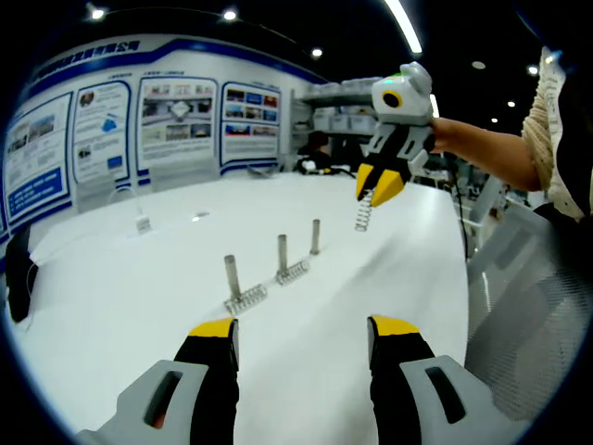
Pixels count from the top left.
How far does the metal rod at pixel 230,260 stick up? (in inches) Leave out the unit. 2.2
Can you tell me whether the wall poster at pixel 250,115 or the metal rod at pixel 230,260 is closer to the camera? metal rod
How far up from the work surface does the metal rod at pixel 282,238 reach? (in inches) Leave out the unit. 2.1
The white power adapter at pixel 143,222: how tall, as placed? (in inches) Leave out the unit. 1.5
